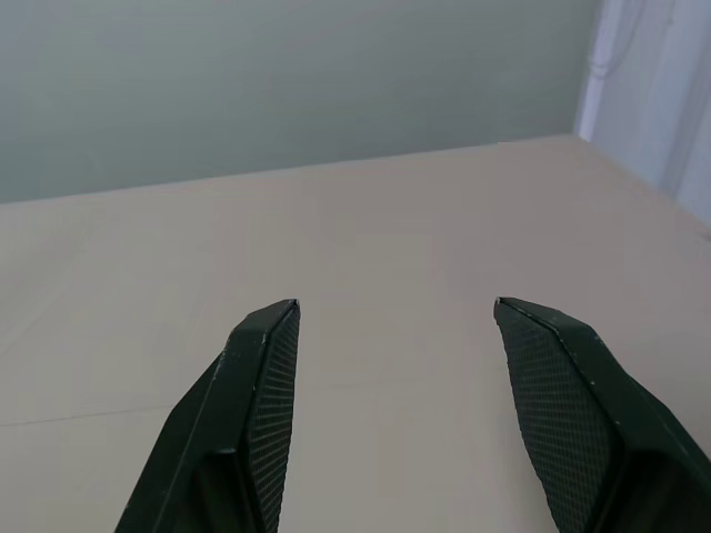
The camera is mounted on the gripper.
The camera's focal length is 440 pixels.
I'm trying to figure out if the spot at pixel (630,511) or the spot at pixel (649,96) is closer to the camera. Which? the spot at pixel (630,511)
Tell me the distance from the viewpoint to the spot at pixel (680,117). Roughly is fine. 0.59 m
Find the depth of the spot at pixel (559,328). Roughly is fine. 0.08 m
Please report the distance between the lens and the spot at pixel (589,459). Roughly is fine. 0.06 m
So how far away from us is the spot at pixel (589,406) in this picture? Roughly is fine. 0.06 m
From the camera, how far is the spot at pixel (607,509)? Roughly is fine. 0.06 m
